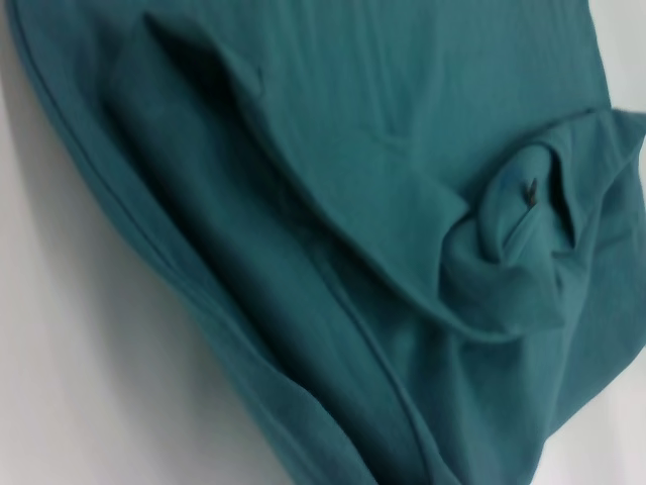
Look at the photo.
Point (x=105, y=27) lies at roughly 20.8 cm from the camera.
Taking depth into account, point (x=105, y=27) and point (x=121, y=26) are 0.6 cm apart.
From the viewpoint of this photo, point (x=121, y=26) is 21.2 cm away.
